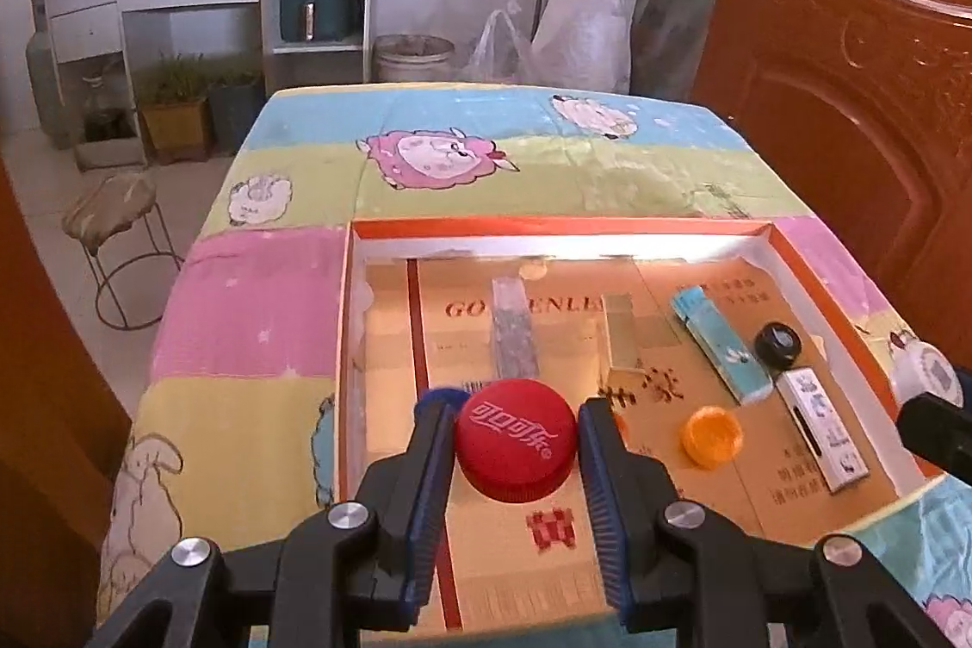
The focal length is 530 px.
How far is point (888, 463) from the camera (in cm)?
24.2
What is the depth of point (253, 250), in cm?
31.5
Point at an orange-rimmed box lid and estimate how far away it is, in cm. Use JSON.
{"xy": [567, 227], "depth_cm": 33.3}
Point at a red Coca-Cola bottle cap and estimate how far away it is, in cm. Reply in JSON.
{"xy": [517, 439], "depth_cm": 11.6}
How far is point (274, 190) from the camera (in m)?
0.373
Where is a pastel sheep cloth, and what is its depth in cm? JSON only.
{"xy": [541, 158], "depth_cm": 45.5}
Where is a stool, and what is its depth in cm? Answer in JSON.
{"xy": [110, 207], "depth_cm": 90.7}
